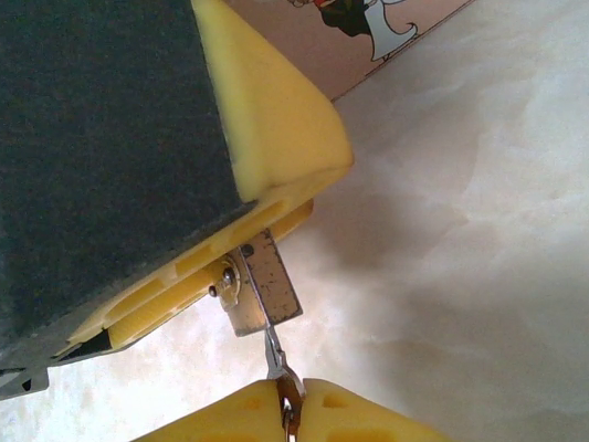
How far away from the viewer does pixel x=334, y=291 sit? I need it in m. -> 0.122 m
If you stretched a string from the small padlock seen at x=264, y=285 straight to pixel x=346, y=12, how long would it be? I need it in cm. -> 7.1 cm
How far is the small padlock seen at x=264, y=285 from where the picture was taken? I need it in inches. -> 3.3 in
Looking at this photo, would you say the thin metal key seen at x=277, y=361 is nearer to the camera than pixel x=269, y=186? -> No
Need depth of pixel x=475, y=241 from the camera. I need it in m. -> 0.097 m
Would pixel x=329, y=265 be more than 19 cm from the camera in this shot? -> No
